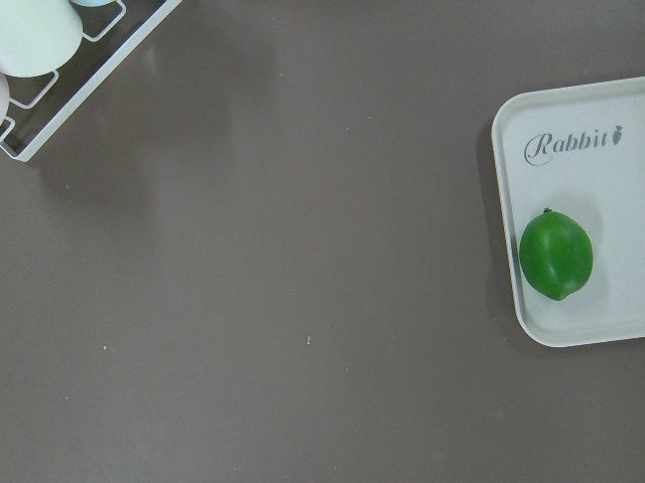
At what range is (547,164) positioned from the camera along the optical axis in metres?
0.412

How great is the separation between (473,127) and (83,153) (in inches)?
14.01

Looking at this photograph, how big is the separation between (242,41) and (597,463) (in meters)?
0.488

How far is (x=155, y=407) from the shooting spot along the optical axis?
0.422m

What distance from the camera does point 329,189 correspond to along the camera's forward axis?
42.1 cm

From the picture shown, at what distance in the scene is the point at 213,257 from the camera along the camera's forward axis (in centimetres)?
42.4

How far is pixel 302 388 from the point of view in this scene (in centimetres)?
41.7

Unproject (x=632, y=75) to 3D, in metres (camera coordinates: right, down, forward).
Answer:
(0.274, -0.149, 0.412)

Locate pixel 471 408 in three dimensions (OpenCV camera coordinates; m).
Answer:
(0.129, 0.143, 0.410)

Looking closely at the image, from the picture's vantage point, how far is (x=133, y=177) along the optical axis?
1.409 feet

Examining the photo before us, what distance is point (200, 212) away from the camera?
0.426 metres

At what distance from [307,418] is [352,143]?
24.9 cm

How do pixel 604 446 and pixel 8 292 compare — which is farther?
pixel 8 292

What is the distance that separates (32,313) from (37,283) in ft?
0.092

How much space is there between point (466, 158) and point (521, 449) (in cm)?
25.9

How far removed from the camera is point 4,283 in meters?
0.432

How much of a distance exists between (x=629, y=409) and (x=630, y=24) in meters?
0.339

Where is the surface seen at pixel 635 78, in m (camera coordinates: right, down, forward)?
(0.270, -0.143, 0.403)

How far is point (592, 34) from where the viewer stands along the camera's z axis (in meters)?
0.414
